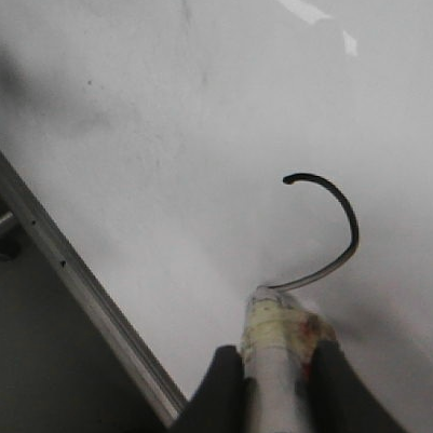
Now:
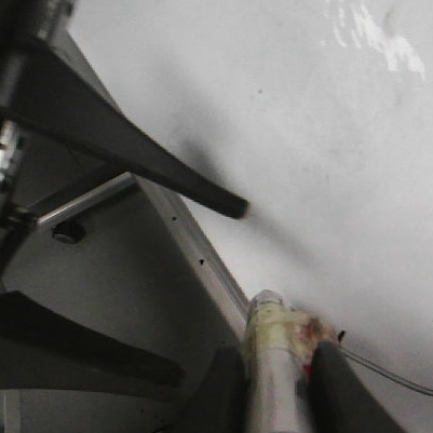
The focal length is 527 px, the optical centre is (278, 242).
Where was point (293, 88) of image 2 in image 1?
[116, 76]
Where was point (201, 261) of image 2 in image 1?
[62, 263]
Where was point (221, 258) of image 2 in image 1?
[81, 257]
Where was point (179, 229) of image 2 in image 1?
[39, 233]
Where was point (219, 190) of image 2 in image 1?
moved
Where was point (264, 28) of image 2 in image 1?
[84, 19]
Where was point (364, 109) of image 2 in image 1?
[178, 91]
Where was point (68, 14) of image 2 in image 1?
moved
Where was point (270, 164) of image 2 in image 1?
[108, 156]
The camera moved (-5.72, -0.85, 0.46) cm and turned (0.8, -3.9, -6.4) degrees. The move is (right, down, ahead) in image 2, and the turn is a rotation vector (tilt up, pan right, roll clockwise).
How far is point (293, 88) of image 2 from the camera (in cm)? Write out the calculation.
Match in image 1: (116, 76)
Lens distortion: small
Corrected for the turn = (116, 76) rotated by (-0.8, 3.9, 6.4) degrees = (174, 72)
Shift in x = 174 - 293 = -119 px
Pixels from centre = 174 - 278 = -104 px
Depth = (focal length · move right - pixels from centre · move ahead) / shift = (527 · (-5.72) - (-104) · 0.46) / (-119) = (-3014.44 - (-47.84)) / (-119) = -2966.6 / (-119) = 24.9 cm
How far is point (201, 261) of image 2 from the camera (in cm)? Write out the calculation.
Match in image 1: (62, 263)
Lens distortion: small
Corrected for the turn = (62, 263) rotated by (-0.8, 3.9, 6.4) degrees = (101, 248)
Shift in x = 101 - 201 = -100 px
Pixels from centre = 101 - 278 = -177 px
Depth = (focal length · move right - pixels from centre · move ahead) / shift = (527 · (-5.72) - (-177) · 0.46) / (-100) = (-3014.44 - (-81.42)) / (-100) = -2933.02 / (-100) = 29.3 cm
